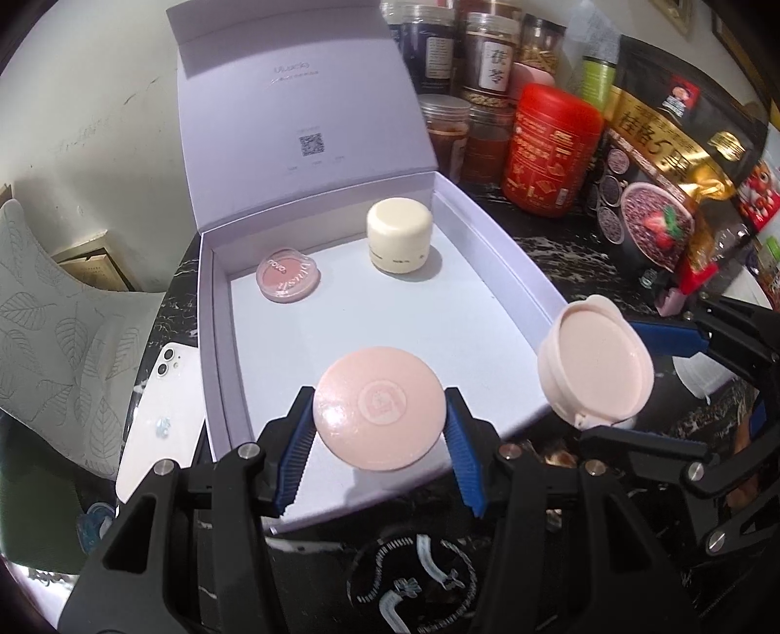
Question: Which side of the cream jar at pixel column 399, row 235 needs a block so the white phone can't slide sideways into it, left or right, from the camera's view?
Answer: Left

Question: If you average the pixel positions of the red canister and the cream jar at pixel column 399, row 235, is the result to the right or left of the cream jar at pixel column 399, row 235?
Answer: Right

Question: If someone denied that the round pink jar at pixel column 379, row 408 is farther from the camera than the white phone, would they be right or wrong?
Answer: Right

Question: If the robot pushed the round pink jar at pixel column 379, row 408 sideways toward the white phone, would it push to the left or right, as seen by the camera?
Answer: Left

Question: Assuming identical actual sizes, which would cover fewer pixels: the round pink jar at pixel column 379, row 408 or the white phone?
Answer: The white phone

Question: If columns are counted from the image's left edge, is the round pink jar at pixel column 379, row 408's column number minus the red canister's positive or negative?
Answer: Negative

